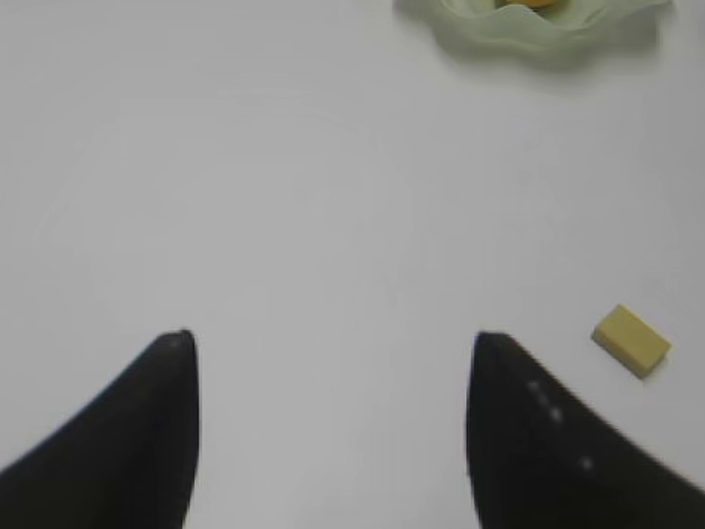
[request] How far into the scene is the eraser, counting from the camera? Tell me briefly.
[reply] 15.0 in or so.
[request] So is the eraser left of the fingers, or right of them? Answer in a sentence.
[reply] I'm going with right.
